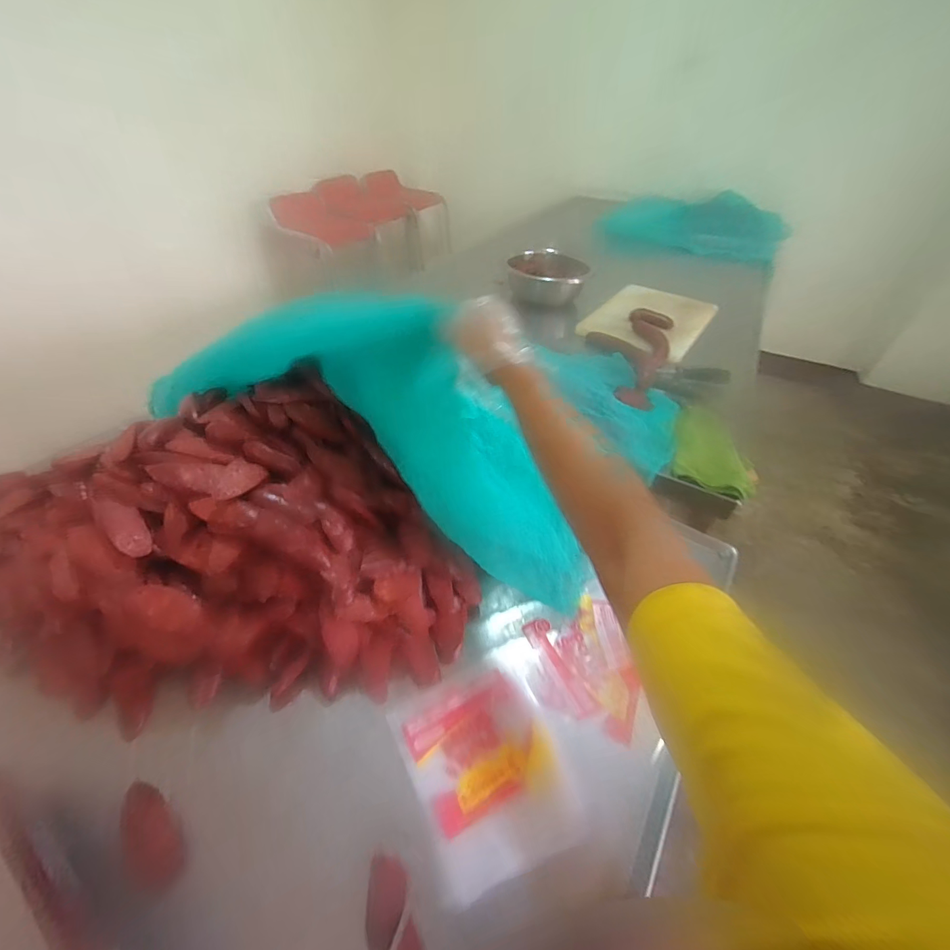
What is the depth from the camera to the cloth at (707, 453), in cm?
81.4
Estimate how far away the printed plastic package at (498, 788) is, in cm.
44.3
